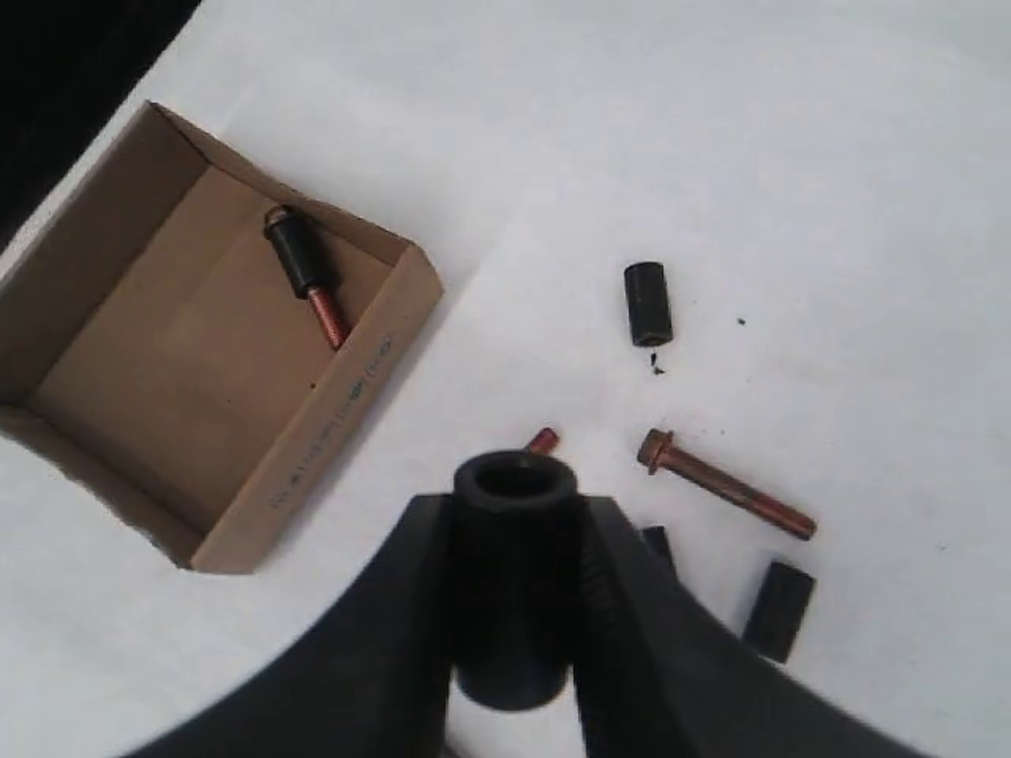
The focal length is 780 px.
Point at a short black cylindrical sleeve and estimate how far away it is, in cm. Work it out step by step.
Location: (511, 610)
Edges: (511, 711), (517, 451)
Apparent size = √((517 − 511)² + (711 − 451)²) = 260 px
Actual size ≈ 3.6 cm
Distance = focal length × actual size ÷ apparent size = 780 × 3.6 ÷ 260 = 10.8 cm
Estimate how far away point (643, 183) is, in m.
0.403
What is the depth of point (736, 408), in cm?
36.3
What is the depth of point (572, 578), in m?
0.106
